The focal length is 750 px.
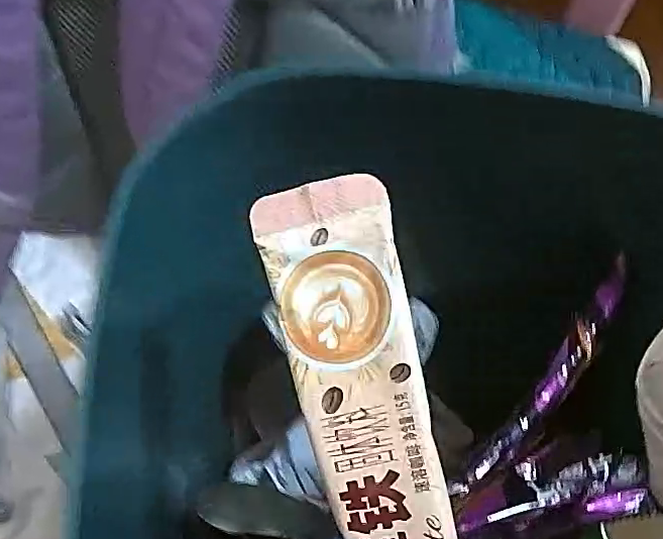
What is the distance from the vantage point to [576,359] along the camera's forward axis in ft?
0.881

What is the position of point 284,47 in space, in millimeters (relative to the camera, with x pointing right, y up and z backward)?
(-26, 115, -380)

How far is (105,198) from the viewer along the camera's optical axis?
18.57 inches

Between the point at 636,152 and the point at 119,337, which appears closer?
the point at 119,337

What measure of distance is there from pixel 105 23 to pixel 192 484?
236mm

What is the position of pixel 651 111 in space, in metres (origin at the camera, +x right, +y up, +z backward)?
(0.100, 0.053, -0.222)

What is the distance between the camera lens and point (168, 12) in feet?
1.085

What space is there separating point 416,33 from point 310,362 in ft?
0.914

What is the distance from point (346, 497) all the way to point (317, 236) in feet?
0.160

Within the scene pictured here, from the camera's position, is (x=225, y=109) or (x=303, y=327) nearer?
(x=303, y=327)

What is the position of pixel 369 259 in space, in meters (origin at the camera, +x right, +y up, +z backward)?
(0.007, 0.002, -0.137)

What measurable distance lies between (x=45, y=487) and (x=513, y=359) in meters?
0.289

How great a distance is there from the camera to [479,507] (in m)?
0.250

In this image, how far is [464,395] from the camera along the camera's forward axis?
383 mm

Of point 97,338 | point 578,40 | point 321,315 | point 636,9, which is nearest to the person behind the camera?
point 321,315

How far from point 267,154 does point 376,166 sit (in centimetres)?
3.9

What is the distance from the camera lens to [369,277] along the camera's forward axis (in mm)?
138

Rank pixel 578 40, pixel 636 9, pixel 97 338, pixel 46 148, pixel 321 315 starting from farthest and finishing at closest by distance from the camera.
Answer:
1. pixel 636 9
2. pixel 578 40
3. pixel 46 148
4. pixel 97 338
5. pixel 321 315

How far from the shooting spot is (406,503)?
0.136 m

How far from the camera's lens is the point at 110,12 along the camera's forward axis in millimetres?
361

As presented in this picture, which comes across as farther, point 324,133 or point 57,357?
point 57,357

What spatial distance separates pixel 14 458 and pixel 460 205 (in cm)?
32.5

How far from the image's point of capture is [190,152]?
21.5 cm
